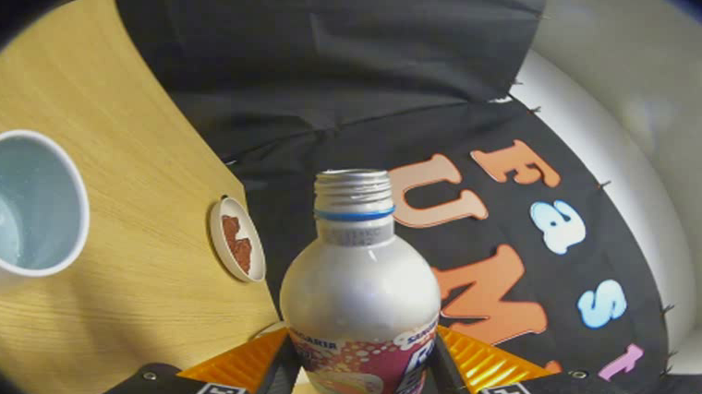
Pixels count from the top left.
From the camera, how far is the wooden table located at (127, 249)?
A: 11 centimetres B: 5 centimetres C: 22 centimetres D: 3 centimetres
C
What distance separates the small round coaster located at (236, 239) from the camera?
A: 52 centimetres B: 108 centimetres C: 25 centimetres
A
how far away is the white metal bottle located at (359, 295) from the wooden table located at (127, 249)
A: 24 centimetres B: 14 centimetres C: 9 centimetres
A
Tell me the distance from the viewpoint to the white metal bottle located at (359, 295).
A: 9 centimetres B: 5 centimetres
A
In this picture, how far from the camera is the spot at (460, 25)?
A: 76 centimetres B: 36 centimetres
A
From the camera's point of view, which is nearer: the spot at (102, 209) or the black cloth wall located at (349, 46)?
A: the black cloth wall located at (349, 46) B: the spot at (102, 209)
B
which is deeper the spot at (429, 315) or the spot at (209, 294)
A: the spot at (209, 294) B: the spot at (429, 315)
A
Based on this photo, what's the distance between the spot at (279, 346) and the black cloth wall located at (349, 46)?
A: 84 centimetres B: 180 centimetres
A
